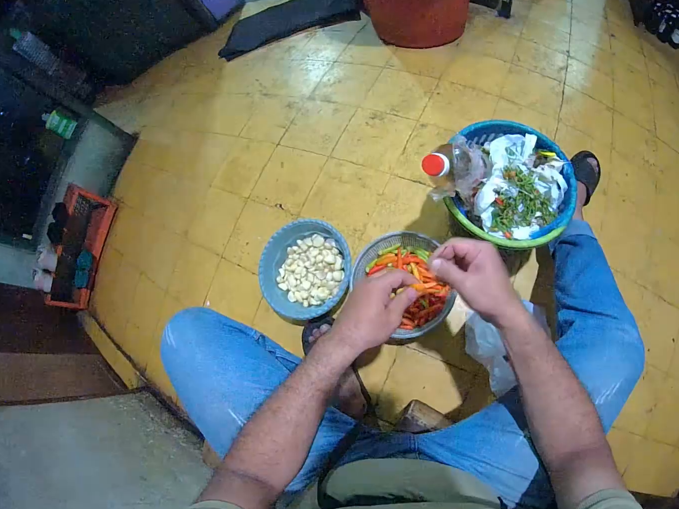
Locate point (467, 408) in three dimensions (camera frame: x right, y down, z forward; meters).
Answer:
(0.303, 0.374, 0.631)

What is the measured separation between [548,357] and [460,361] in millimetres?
409

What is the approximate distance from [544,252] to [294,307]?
0.647 meters

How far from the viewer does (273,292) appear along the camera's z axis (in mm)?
760

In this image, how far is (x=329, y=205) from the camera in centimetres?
87.0

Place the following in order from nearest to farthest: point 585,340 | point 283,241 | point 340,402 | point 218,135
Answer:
point 585,340 < point 340,402 < point 283,241 < point 218,135

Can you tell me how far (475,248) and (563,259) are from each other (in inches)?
12.86

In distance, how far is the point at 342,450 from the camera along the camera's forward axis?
0.394m

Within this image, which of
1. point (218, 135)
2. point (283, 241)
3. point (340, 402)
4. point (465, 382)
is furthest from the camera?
point (218, 135)

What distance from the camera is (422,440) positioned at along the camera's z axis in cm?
39.4

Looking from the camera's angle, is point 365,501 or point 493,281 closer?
point 365,501

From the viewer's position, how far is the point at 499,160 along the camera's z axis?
496mm

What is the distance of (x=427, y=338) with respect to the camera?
70.1cm

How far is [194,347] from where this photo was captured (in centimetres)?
37.0

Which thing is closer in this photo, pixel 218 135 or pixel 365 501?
pixel 365 501

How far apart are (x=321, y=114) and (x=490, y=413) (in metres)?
0.977

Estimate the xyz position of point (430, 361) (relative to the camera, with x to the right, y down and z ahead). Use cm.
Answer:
(21.8, 25.9, 69.0)

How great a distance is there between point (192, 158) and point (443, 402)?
1222 mm

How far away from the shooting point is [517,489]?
0.906 ft

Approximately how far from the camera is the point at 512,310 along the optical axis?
309 mm

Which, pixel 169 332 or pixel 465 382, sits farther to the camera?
pixel 465 382

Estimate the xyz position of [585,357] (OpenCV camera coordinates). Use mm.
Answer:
(356, 145, 323)

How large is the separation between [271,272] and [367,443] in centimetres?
48.3
